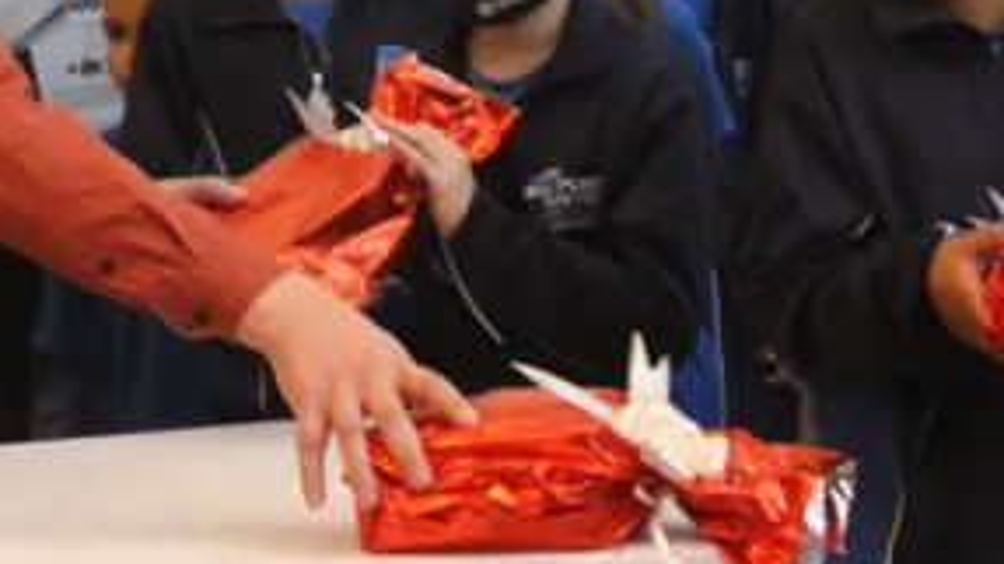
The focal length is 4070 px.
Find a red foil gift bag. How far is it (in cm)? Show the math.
Location: (589, 488)
Opposite edges: (379, 478), (823, 499)
Size in the image = sqrt((823 - 379)^2 + (499 - 478)^2) = 444 px
Actual size: about 27.0 cm
Distance from the camera = focal length * actual size / size in the image = 4070 * 27.0 / 444 = 247.5 cm
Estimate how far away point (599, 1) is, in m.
2.852
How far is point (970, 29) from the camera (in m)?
2.835
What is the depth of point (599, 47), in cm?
284.1
